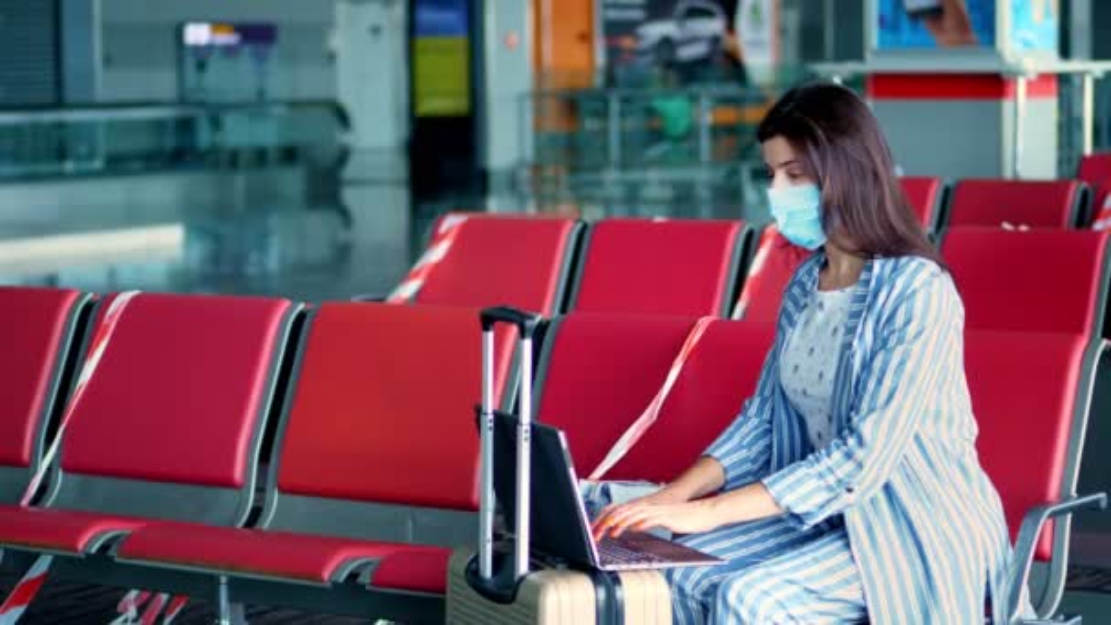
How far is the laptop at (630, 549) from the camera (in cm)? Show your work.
Opposite edges: (496, 411), (685, 565)
True size ≈ 41.6 cm
Size in the image = sqrt((685 - 496)^2 + (565 - 411)^2) = 244 px
Focal length ≈ 2150 px
Depth = focal length * true size / size in the image = 2150 * 41.6 / 244 = 366.6 cm
